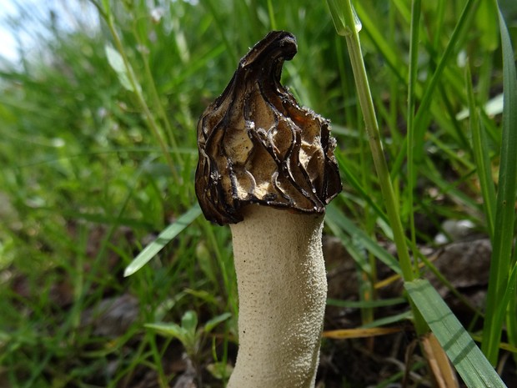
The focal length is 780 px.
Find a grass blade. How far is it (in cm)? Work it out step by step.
Pixel: (480, 156)
Opposite edges: (467, 66), (492, 238)
Apparent size = √((492 - 467)² + (238 - 66)²) = 174 px
Physical size ≈ 4.0 cm
Depth = focal length · physical size / apparent size = 780 · 4.0 / 174 = 17.9 cm
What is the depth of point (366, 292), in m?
0.223
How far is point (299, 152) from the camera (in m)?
0.165
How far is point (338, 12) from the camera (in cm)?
15.6
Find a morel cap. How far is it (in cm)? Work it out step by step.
Pixel: (263, 143)
Opposite edges: (263, 204), (270, 32)
Apparent size = √((270 - 263)² + (204 - 32)²) = 172 px
Physical size ≈ 3.6 cm
Depth = focal length · physical size / apparent size = 780 · 3.6 / 172 = 16.3 cm
